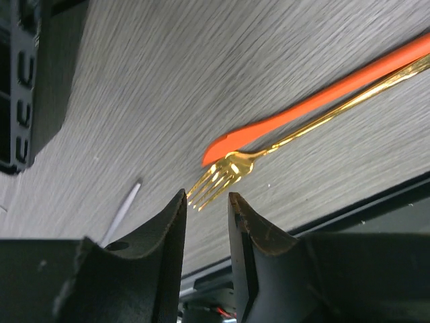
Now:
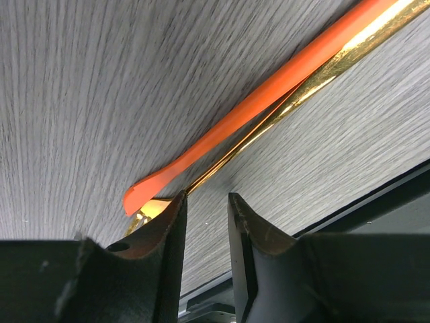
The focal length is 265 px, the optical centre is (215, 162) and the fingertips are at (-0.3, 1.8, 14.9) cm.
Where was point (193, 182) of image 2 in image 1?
[281, 140]
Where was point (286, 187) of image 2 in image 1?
[357, 157]
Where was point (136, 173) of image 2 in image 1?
[235, 122]
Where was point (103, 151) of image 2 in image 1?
[218, 94]
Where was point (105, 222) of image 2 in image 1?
[174, 171]
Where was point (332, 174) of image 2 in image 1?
[400, 150]
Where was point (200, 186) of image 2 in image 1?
[285, 144]
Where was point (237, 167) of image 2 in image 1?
[326, 130]
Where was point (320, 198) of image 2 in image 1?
[380, 173]
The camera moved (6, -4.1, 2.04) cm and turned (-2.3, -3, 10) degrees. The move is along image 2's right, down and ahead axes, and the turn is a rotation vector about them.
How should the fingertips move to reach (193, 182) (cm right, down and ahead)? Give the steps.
Same point in image 1: (281, 140)
Lens distortion: small
With the camera's turn undone = (281, 140) rotated by (2.3, 3, -10) degrees = (290, 116)
Disparity in x = 290 - 193 = 97 px
Pixels from centre = 290 - 215 = 75 px
Depth = (focal length * move right - pixels from centre * move ahead) / disparity = (265 * 6 - 75 * 2.04) / 97 = (1590 - 153) / 97 = 1437 / 97 = 14.8 cm
Right of the camera = (x - centre x) * depth / focal length = (193 - 215) * 14.8 / 265 = -1.2 cm
Down from the camera = (y - centre y) * depth / focal length = (182 - 162) * 14.8 / 265 = 1.1 cm
Offset = (right, down, depth) - fingertips = (-1.2, 1.1, 14.8) - (-0.3, 1.8, 14.9) = (-0.9, -0.7, -0.1) cm
Between the fingers? yes
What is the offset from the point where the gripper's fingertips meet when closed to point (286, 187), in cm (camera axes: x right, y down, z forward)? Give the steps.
Same point in image 1: (357, 157)
Lens distortion: small
With the camera's turn undone = (357, 157) rotated by (2.3, 3, -10) degrees = (372, 119)
Disparity in x = 372 - 286 = 86 px
Pixels from centre = 372 - 215 = 157 px
Depth = (focal length * move right - pixels from centre * move ahead) / disparity = (265 * 6 - 157 * 2.04) / 86 = (1590 - 320.28) / 86 = 1269.72 / 86 = 14.8 cm
Right of the camera = (x - centre x) * depth / focal length = (286 - 215) * 14.8 / 265 = 4.0 cm
Down from the camera = (y - centre y) * depth / focal length = (187 - 162) * 14.8 / 265 = 1.4 cm
Offset = (right, down, depth) - fingertips = (4.0, 1.4, 14.8) - (-0.3, 1.8, 14.9) = (4.3, -0.4, -0.1) cm
Between the fingers? maybe
